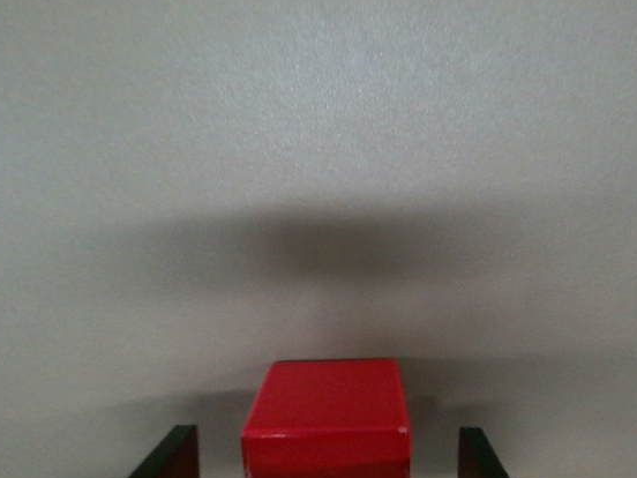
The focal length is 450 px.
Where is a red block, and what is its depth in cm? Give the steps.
Location: (327, 431)
Edge pixels: (242, 449), (409, 449)
Span in pixels = 409 - 242 = 167 px
Actual span ≈ 4.8 cm
Distance = focal length × actual span / span in pixels = 450 × 4.8 / 167 = 12.9 cm
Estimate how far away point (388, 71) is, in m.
0.151
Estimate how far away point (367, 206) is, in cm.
16.1
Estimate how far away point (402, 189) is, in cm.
16.0
